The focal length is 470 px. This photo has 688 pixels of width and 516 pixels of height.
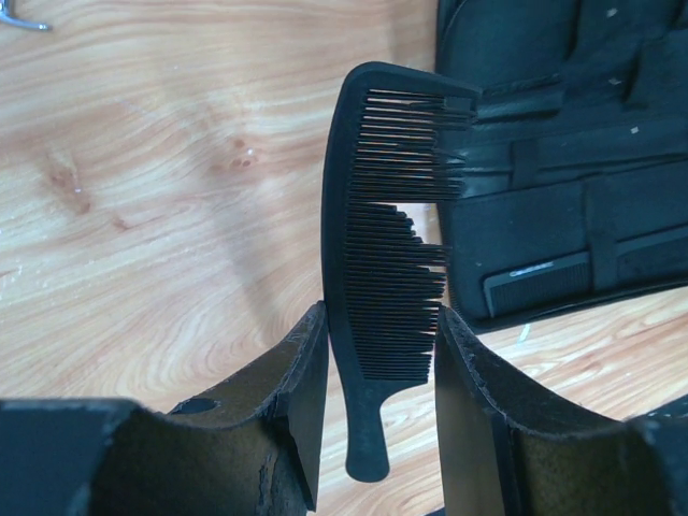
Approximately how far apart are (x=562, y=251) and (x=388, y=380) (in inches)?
7.61

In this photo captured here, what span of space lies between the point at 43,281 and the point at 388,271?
220mm

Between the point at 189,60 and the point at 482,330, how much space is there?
23.3 centimetres

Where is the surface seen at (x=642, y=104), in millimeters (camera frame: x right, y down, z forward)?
(188, -97, 276)

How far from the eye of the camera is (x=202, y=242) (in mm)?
273

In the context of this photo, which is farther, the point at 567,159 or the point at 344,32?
the point at 567,159

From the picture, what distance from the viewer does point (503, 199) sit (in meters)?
0.286

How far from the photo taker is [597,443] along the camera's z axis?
0.131 feet

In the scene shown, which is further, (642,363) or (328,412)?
(642,363)

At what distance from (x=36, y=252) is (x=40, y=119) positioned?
0.069 meters

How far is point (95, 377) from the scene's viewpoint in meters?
0.278

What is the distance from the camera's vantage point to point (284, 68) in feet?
0.864

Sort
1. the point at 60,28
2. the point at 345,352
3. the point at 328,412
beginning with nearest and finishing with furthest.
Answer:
the point at 345,352 → the point at 60,28 → the point at 328,412

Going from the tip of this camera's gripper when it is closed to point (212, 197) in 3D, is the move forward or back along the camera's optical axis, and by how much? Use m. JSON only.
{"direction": "forward", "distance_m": 0.121}

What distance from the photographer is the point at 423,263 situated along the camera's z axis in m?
0.130

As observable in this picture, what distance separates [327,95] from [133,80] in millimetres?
102

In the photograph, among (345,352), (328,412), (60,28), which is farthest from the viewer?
(328,412)

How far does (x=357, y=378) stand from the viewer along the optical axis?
0.160m

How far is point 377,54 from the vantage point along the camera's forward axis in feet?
0.881

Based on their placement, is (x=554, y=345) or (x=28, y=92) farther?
(x=554, y=345)

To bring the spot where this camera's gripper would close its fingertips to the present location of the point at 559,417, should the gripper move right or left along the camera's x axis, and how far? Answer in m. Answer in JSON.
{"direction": "right", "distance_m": 0.019}

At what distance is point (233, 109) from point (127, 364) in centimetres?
15.9

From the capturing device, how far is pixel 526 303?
11.65 inches

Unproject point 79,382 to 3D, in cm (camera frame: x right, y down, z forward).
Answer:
(-15.0, 7.1, 27.7)

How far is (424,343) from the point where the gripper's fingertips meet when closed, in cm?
1.6

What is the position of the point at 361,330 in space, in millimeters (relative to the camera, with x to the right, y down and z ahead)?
(6, 23, 145)

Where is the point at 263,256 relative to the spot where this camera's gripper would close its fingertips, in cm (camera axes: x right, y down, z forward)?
(-5.9, -2.0, 13.1)
